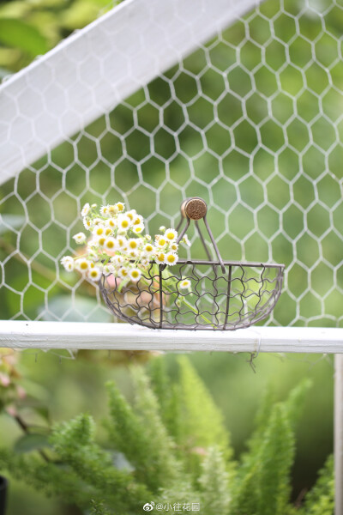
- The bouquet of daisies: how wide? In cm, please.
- Maybe 13.1 cm.
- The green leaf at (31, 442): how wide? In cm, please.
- Maybe 2.5 cm.
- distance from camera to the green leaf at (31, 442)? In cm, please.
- Roughly 112.4 cm from the viewpoint.
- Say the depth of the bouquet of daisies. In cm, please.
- Roughly 85.2 cm.
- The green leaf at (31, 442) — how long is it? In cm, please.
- 5.0 cm end to end.
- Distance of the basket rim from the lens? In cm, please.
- Somewhere near 88.4 cm.
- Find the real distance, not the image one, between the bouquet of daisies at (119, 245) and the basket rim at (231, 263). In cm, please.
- Around 13.3 cm.
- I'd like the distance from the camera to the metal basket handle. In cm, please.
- Roughly 90.2 cm from the viewpoint.
